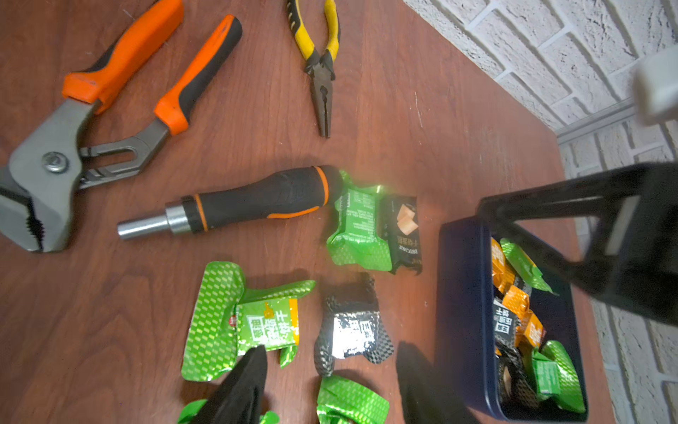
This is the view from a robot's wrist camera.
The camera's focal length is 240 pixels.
claw alignment to the black screwdriver handle at (297, 190) - left: 1.1 in and up: 1.0 in
the green packet at (356, 245) lateral position vs fingertips - right: 0.8 in
the black screwdriver handle at (297, 190) along-axis offset from the jaw tips - 4.1 in
the green packet at (356, 245) distance to camera - 8.3 in
